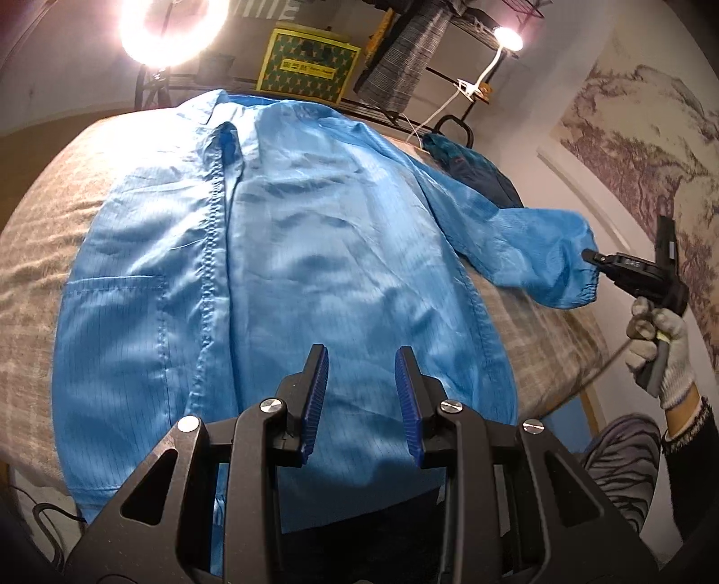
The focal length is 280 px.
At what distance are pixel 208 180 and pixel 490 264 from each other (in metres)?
0.41

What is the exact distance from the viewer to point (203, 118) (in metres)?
0.36

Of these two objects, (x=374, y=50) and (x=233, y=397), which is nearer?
(x=233, y=397)

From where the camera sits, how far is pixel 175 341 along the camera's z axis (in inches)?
6.41

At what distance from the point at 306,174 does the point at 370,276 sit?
17.5 cm

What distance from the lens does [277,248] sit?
25.2 centimetres

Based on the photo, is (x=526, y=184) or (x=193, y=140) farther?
(x=526, y=184)

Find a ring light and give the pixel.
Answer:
[173, 27]

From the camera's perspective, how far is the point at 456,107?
122.1 cm

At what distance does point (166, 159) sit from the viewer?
271 mm

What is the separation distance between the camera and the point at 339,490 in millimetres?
144

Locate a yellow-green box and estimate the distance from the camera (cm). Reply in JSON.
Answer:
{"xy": [305, 62], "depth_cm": 73.7}

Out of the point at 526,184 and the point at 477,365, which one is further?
the point at 526,184

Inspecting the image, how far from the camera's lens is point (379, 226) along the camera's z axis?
322mm

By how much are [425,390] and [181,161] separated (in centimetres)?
37.0

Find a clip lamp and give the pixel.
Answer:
(508,38)

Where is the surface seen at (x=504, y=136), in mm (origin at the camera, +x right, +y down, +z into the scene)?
(847, -873, 1290)

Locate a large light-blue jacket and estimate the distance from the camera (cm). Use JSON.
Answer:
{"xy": [287, 251], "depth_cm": 25.6}

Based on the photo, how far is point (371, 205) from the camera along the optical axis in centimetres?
34.2

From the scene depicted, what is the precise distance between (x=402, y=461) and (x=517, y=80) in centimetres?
187.4

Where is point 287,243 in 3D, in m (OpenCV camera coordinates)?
(-0.070, -0.042, 0.261)

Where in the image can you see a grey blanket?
(40, 251)

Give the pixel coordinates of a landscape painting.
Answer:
(642, 148)
